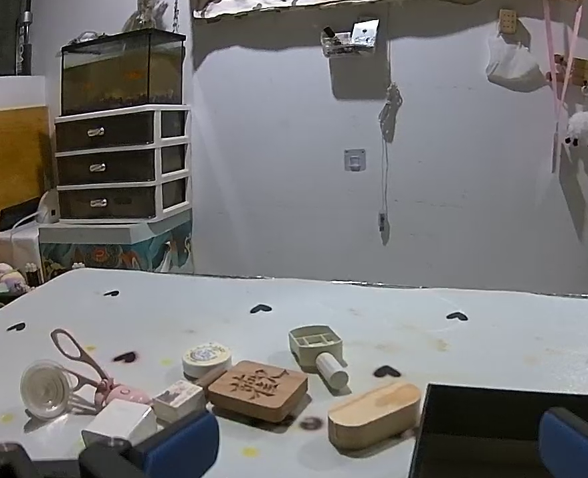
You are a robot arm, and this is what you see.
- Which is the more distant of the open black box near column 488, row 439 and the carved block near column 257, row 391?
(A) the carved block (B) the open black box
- A
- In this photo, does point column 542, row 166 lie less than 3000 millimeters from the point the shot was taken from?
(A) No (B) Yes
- B
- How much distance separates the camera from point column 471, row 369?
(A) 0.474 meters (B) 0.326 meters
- A
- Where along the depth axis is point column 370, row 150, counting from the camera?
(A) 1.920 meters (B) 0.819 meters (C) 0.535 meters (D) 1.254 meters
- D
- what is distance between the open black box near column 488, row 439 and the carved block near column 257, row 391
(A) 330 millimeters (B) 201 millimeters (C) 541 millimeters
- B
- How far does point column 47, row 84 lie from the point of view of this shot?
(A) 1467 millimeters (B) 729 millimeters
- A
